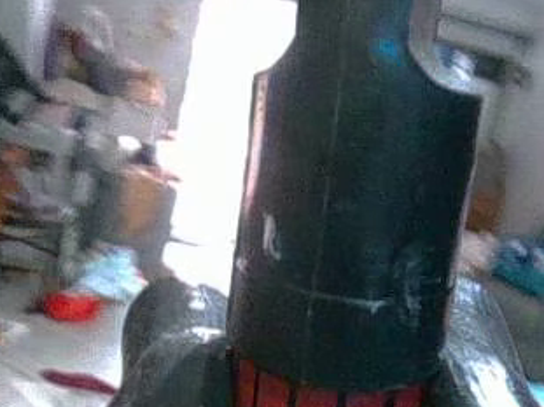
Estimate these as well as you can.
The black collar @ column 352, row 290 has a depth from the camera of 6.6 centimeters.
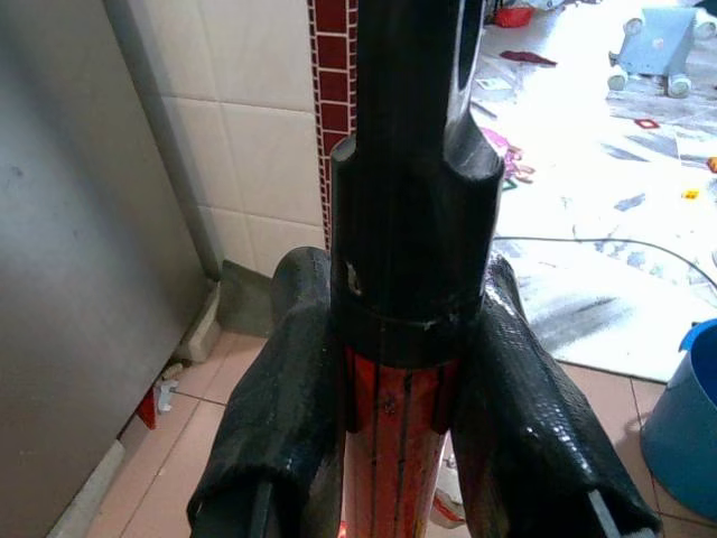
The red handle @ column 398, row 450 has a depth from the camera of 8.3 centimeters.
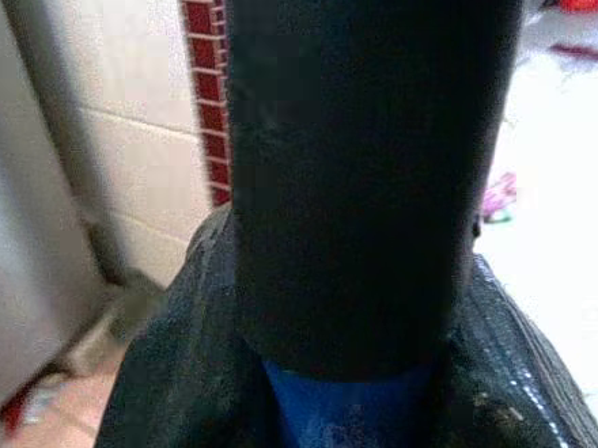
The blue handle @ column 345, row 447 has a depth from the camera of 6.4 centimeters.
